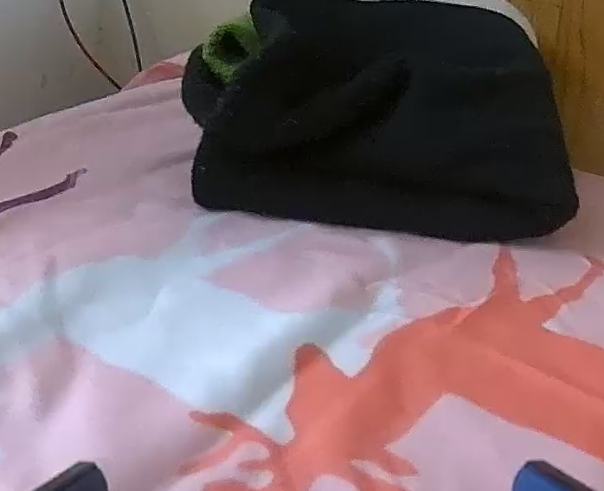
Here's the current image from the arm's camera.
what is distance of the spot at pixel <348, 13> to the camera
14.6 in
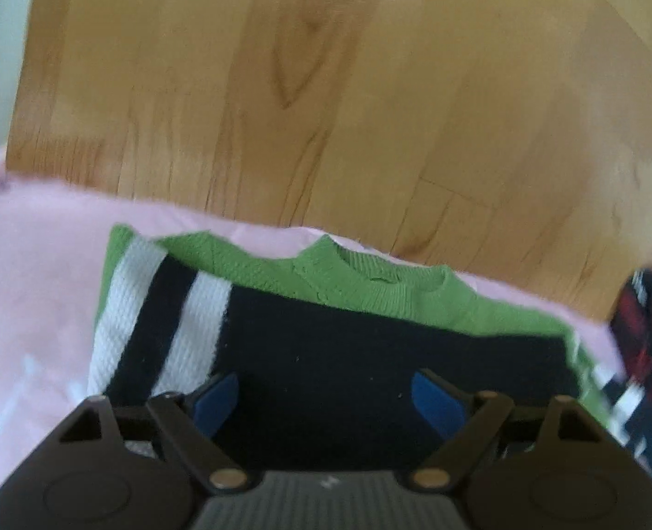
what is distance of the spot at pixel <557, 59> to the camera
8.6 in
